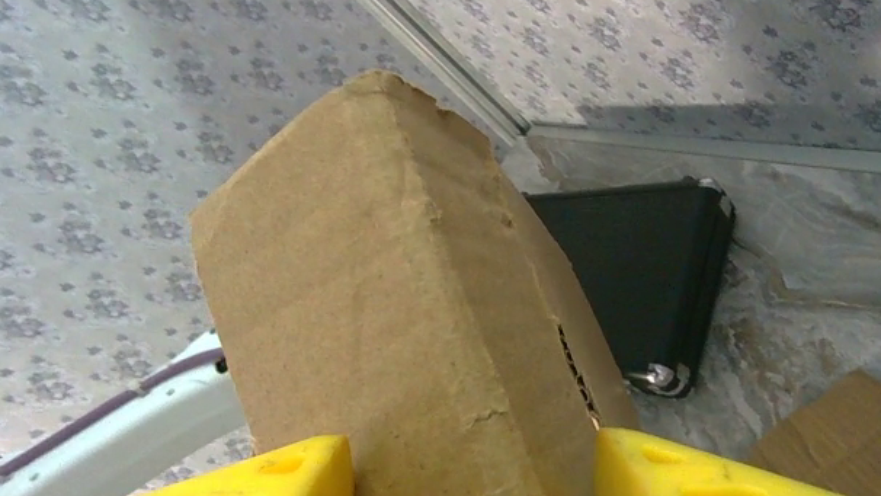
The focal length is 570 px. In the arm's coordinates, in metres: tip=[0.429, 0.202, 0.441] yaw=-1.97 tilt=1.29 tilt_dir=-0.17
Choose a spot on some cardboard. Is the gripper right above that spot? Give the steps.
Cardboard: pixel (396, 301)
Going straight down, the gripper lands at: (473, 458)
Error right in the picture ≈ 0.001 m
Error up in the picture ≈ 0.021 m
Picture right, in the arm's axes = (cos(yaw), sin(yaw)) = (cos(-1.97), sin(-1.97)) = (-0.389, -0.921)
Picture up, in the arm's axes = (-sin(yaw), cos(yaw)) = (0.921, -0.389)
Move = error right × picture right + error up × picture up = 0.001 × (-0.389, -0.921) + 0.021 × (0.921, -0.389) = (0.019, -0.009) m
New position = tip + move = (0.429, 0.202) + (0.019, -0.009) = (0.448, 0.193) m
Length of the move = √(0.019² + (-0.009)²) = 0.021 m
Lined up (within 0.02 m)? 0.021 ≥ 0.02, so no
